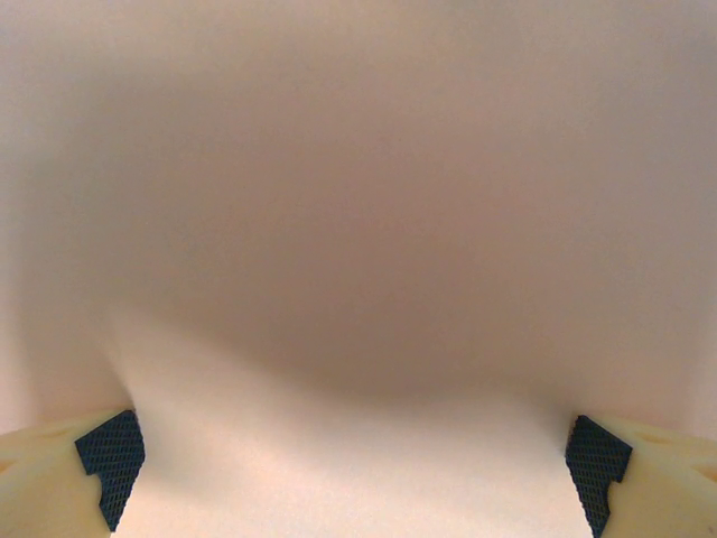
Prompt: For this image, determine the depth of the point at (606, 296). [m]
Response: 0.083

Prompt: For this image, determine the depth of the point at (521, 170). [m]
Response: 0.076

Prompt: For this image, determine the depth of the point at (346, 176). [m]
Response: 0.076

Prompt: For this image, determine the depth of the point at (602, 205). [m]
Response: 0.078

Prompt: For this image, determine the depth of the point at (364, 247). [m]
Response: 0.080

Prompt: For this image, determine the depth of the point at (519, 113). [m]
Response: 0.073

